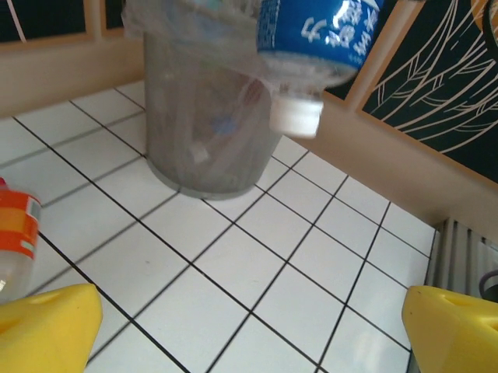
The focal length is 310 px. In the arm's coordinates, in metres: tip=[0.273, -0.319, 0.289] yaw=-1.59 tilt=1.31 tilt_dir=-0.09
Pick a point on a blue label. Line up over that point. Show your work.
Blue label: at (332, 30)
Going straight down, the gripper lands: below the image
Error right in the image ≈ 0.026 m
Error up in the image ≈ 0.118 m
Image right, in the arm's axes = (cos(yaw), sin(yaw)) = (cos(-1.59), sin(-1.59)) = (-0.019, -1.000)
Image up, in the arm's axes = (-sin(yaw), cos(yaw)) = (1.000, -0.019)
Move = error right × image right + error up × image up = 0.026 × (-0.019, -1.000) + 0.118 × (1.000, -0.019) = (0.118, -0.028) m
Goal = tip + move = (0.273, -0.319) + (0.118, -0.028) = (0.391, -0.347) m
Length of the move = √(0.118² + (-0.028)²) = 0.121 m
Lined up to begin with (within 0.02 m)? 0.121 ≥ 0.02, so no
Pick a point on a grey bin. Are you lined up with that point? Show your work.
Grey bin: at (212, 143)
Going straight down, the gripper lands: below the image
Error right in the image ≈ -0.011 m
Error up in the image ≈ 0.300 m
Image right, in the arm's axes = (cos(yaw), sin(yaw)) = (cos(-1.59), sin(-1.59)) = (-0.019, -1.000)
Image up, in the arm's axes = (-sin(yaw), cos(yaw)) = (1.000, -0.019)
Move = error right × image right + error up × image up = -0.011 × (-0.019, -1.000) + 0.300 × (1.000, -0.019) = (0.300, 0.005) m
Goal = tip + move = (0.273, -0.319) + (0.300, 0.005) = (0.573, -0.314) m
Length of the move = √(0.300² + 0.005²) = 0.300 m
Lined up (within 0.02 m)? 0.300 ≥ 0.02, so no
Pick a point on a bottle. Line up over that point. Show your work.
Bottle: at (313, 43)
Going straight down, the gripper lands: below the image
Error right in the image ≈ 0.019 m
Error up in the image ≈ 0.116 m
Image right, in the arm's axes = (cos(yaw), sin(yaw)) = (cos(-1.59), sin(-1.59)) = (-0.019, -1.000)
Image up, in the arm's axes = (-sin(yaw), cos(yaw)) = (1.000, -0.019)
Move = error right × image right + error up × image up = 0.019 × (-0.019, -1.000) + 0.116 × (1.000, -0.019) = (0.116, -0.021) m
Goal = tip + move = (0.273, -0.319) + (0.116, -0.021) = (0.389, -0.340) m
Length of the move = √(0.116² + (-0.021)²) = 0.118 m
Lined up to begin with (within 0.02 m)? 0.118 ≥ 0.02, so no
